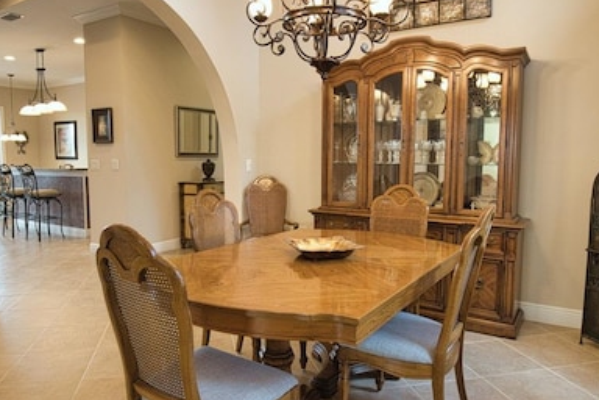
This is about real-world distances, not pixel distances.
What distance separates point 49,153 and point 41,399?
927 cm

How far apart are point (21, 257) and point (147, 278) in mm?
5174

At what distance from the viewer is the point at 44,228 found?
24.5ft

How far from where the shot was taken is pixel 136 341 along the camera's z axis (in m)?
1.44

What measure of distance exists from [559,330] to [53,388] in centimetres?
327

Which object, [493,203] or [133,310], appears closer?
[133,310]

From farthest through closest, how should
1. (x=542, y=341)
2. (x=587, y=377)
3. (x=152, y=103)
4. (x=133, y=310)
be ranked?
1. (x=152, y=103)
2. (x=542, y=341)
3. (x=587, y=377)
4. (x=133, y=310)

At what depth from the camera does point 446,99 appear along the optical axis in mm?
3305

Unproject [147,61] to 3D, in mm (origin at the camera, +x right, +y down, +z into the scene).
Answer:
(-1884, -1705, 5464)

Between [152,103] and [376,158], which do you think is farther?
[152,103]

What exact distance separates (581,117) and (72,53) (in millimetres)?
7395

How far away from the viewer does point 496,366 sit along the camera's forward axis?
2742 mm

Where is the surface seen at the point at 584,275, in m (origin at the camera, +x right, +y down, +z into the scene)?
(2.00, 0.53, 3.30)

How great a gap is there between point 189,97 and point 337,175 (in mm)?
3124

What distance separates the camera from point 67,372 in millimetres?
2589

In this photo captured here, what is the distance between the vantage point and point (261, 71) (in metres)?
4.45

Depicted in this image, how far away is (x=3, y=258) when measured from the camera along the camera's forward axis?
5399mm

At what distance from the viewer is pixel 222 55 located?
3989 millimetres

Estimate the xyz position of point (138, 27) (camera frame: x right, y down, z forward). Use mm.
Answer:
(-1953, -2079, 5323)

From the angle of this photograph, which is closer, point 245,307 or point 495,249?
point 245,307

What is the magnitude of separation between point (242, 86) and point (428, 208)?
214cm

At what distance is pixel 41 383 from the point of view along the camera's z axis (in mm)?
2461

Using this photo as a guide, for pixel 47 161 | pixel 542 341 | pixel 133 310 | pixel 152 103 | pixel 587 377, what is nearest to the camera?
pixel 133 310
